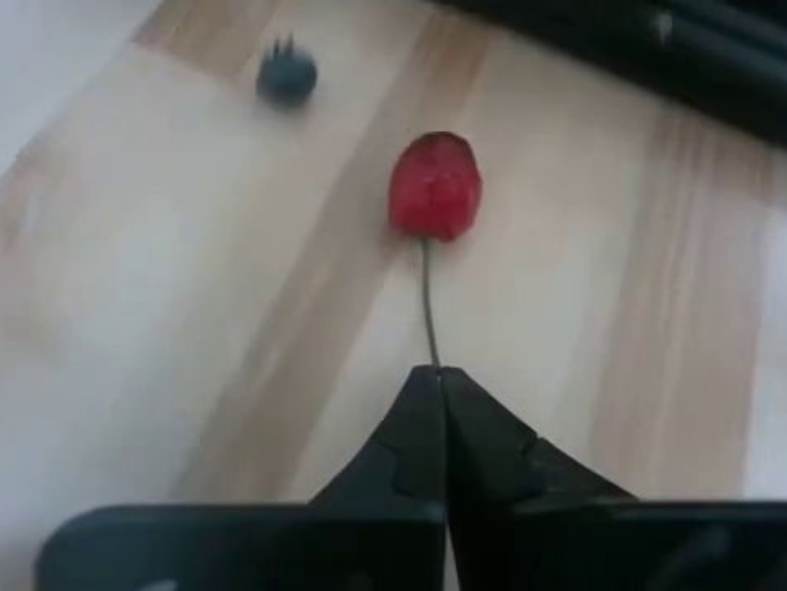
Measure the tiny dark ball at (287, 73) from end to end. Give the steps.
Actual size ≈ 1.4 cm
Edge pixels: (274, 102), (300, 49)
Size in the image = √((300 − 274)² + (102 − 49)²) = 59 px
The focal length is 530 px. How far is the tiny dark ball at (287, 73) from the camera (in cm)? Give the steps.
Depth = focal length × actual size / size in the image = 530 × 1.4 / 59 = 12.6 cm
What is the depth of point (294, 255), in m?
0.12
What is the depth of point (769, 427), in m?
0.12
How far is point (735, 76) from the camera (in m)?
0.14
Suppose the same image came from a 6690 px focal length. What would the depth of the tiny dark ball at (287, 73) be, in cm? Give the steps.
Depth = focal length × actual size / size in the image = 6690 × 1.4 / 59 = 158.7 cm
